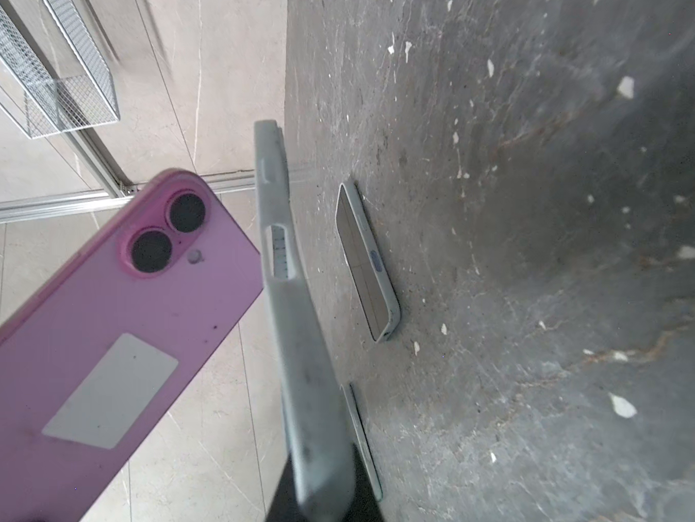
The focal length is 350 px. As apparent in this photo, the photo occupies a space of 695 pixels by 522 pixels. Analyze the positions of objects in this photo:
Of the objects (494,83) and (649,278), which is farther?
(494,83)

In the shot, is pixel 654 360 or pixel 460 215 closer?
pixel 654 360

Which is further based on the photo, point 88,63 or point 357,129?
point 88,63

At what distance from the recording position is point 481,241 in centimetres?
18.2

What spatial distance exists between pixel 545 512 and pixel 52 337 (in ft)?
0.716

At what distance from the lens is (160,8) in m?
0.506

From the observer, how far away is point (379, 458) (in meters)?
0.449

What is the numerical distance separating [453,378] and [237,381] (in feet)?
2.104

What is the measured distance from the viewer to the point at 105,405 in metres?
0.124

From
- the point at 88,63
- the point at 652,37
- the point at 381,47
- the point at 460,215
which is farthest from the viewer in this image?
the point at 88,63

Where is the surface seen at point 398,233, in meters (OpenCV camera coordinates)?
(0.039, -0.020, 0.279)

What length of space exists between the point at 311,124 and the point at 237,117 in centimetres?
31.2

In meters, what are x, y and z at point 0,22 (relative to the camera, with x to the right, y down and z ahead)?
(-0.472, -0.304, 0.438)

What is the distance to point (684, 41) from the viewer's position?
3.69 inches

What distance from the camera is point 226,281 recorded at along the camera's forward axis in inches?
5.83

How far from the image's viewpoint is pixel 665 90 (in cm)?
9.9

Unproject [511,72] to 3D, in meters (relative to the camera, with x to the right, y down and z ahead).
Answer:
(0.066, -0.072, 0.147)

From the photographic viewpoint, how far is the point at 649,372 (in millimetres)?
116

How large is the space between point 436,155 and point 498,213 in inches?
2.32

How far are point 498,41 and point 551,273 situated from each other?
0.093 m

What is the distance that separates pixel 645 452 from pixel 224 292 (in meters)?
0.161

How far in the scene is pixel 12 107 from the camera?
22.45 inches

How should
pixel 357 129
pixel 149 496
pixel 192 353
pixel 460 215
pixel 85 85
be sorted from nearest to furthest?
pixel 192 353, pixel 460 215, pixel 357 129, pixel 85 85, pixel 149 496
